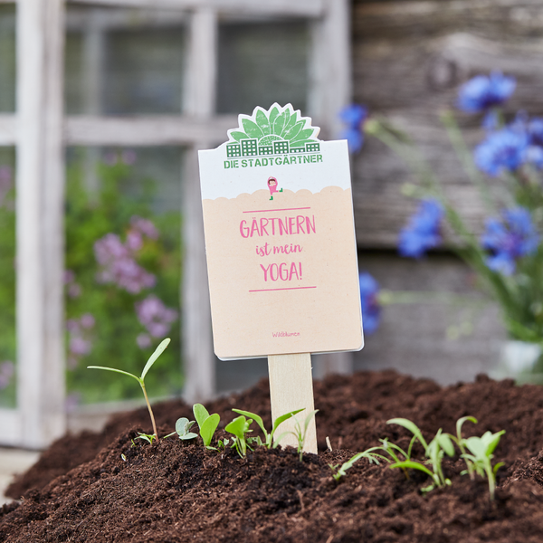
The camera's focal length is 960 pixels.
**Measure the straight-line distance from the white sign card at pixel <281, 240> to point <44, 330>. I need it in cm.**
36.3 centimetres

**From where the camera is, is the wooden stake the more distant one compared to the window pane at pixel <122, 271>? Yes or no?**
No

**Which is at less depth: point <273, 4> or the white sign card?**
The white sign card

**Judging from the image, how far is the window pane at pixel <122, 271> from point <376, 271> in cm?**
23.2 centimetres

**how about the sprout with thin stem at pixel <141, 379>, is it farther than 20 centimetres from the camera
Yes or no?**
Yes

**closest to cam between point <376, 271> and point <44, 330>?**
Point <44, 330>

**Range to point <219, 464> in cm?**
39.2 centimetres

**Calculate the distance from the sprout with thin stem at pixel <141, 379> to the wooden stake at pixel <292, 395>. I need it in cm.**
6.4 centimetres

